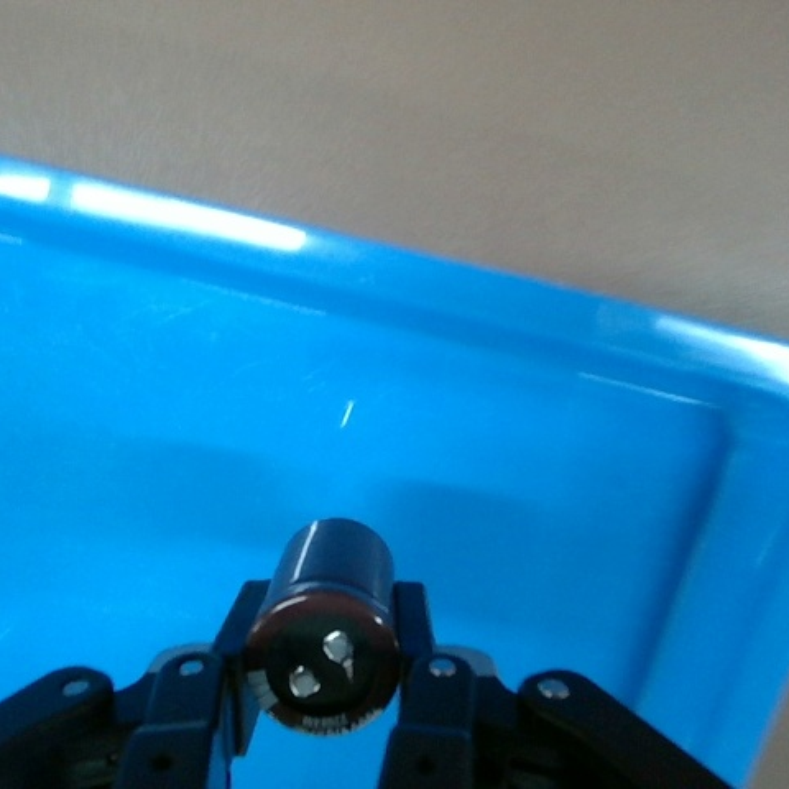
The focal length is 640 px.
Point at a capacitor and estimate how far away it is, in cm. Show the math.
Pixel: (327, 618)
Opposite edges: (252, 626), (396, 626)
Size in pixels = 396 - 252 = 144 px
Physical size ≈ 2.9 cm
Distance = focal length · physical size / size in pixels = 640 · 2.9 / 144 = 12.9 cm
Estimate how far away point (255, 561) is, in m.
0.229
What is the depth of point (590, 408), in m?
0.212
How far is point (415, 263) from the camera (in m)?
0.178
